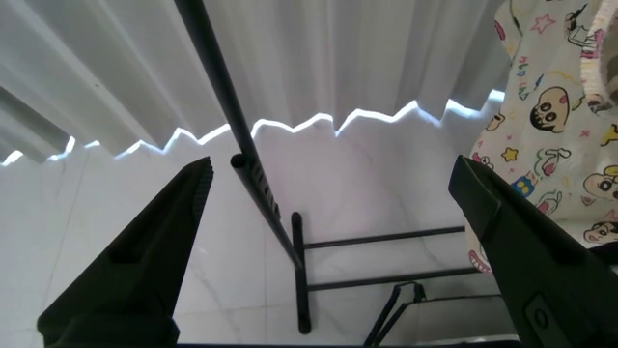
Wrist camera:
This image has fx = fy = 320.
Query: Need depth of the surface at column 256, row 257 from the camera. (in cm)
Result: It's about 112.2 cm away.
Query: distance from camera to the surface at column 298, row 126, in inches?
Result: That's 53.7 in.
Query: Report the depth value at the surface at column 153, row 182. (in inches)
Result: Roughly 50.5 in.
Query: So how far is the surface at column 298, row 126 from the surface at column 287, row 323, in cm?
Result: roughly 77.9 cm
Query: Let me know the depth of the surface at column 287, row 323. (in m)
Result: 1.016 m from the camera.
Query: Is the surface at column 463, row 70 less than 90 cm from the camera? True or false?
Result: False
